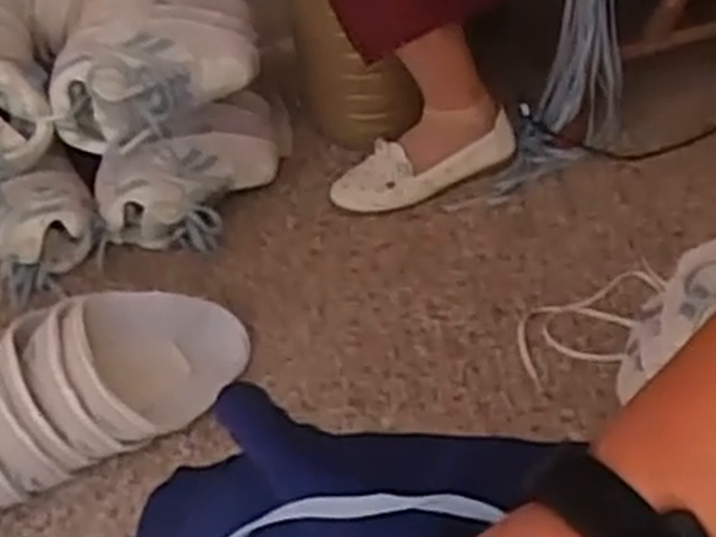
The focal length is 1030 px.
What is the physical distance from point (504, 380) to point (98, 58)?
21.53 inches

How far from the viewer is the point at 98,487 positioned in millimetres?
1003

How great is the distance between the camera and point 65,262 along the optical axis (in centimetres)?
123.1

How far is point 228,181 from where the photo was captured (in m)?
1.247

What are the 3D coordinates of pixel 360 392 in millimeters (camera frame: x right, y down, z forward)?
(3, 127, 1056)

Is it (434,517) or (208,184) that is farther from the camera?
(208,184)

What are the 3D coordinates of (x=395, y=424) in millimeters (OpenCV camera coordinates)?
(38, 154, 1021)

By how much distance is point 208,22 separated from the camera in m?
1.195

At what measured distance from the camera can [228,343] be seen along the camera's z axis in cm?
109.1

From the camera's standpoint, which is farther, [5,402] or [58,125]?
[58,125]

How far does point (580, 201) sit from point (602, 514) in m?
0.937

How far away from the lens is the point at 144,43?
3.683ft

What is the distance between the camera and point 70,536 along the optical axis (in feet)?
3.199

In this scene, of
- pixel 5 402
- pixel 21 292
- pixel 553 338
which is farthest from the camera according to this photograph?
pixel 21 292

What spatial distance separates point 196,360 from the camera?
3.471 ft

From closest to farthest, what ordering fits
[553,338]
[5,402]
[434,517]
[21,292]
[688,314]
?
1. [434,517]
2. [688,314]
3. [5,402]
4. [553,338]
5. [21,292]

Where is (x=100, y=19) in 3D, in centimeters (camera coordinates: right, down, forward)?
(-28.0, -27.1, 111.8)

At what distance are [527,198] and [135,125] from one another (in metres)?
0.462

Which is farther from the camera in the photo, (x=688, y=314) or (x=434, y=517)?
(x=688, y=314)

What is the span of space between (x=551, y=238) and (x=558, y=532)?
88.8 centimetres

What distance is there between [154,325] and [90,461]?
15.4 cm

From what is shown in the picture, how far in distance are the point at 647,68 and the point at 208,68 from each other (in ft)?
1.692

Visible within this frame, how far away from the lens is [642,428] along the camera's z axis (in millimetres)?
322
